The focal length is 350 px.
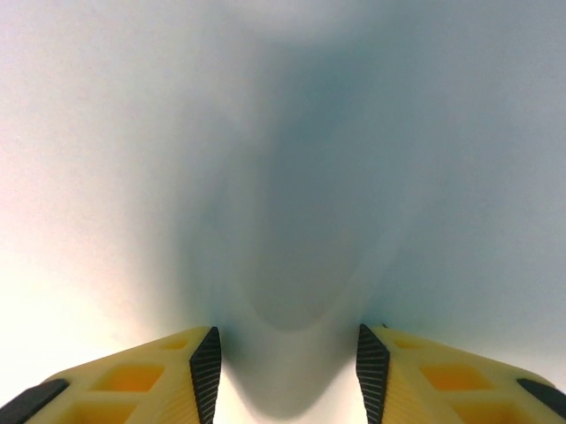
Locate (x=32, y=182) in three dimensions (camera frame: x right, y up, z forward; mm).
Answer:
(-64, 8, 87)

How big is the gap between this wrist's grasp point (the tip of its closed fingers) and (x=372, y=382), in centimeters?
2.3

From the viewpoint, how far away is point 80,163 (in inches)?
3.35

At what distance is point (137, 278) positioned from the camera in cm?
9.3

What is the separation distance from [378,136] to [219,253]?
1.92 inches

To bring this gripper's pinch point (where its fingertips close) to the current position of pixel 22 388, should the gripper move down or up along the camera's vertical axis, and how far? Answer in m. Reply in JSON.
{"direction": "down", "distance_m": 0.019}

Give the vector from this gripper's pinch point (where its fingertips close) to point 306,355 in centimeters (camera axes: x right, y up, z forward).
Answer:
(0.5, -0.5, 0.4)

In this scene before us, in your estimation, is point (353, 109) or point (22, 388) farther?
point (22, 388)

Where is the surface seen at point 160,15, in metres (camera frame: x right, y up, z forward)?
(-0.027, 0.044, 0.075)

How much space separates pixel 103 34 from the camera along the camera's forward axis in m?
0.077

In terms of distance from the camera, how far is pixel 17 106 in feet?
0.269

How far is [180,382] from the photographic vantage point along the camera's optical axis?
0.063 meters

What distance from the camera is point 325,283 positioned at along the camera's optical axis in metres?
0.091

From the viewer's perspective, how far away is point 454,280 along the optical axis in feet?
0.291

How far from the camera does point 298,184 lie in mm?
84

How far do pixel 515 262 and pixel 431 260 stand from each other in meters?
0.021

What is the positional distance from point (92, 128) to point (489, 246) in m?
0.101

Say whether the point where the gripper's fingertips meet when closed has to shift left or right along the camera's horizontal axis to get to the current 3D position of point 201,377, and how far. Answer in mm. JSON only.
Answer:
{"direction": "left", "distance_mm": 20}

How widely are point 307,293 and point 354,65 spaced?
0.057m

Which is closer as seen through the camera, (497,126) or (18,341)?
(497,126)

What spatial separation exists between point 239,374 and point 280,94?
77 mm

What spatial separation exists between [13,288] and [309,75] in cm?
9.8

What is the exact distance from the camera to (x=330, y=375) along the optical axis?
9.9 centimetres

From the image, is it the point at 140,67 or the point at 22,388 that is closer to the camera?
the point at 140,67

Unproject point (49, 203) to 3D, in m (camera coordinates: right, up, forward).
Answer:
(-0.061, 0.003, 0.088)
